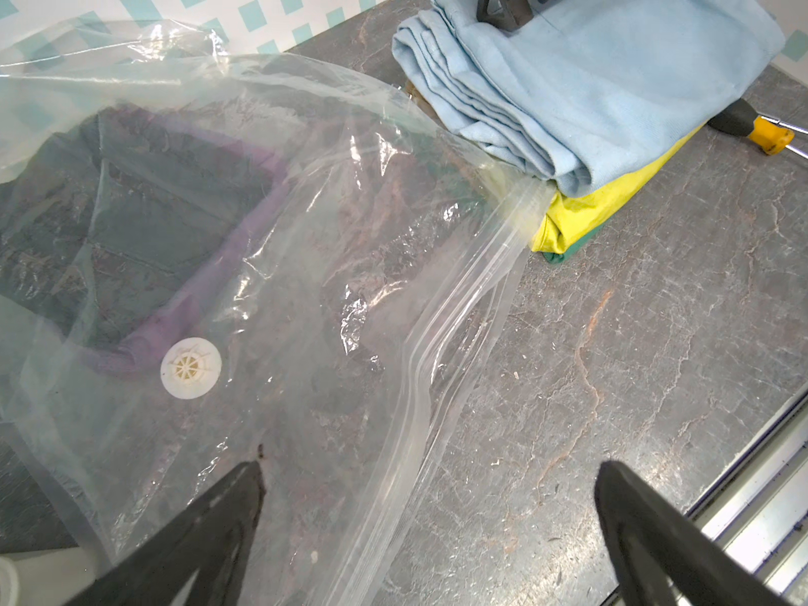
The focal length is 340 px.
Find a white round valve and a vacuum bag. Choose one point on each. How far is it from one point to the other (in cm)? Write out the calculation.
White round valve: at (191, 368), depth ≈ 33.4 cm
Vacuum bag: at (331, 294), depth ≈ 35.9 cm
Gap across the image ≈ 14.9 cm
Depth gap = 35.9 − 33.4 = 2.5 cm
Straight-line distance = √(gap across the image² + depth gap²) = √(14.9² + 2.5²) = 15.1 cm
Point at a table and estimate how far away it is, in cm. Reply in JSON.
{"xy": [666, 314], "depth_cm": 33.6}
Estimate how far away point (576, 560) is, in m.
0.267
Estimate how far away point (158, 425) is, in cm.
31.7
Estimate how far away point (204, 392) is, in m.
0.327
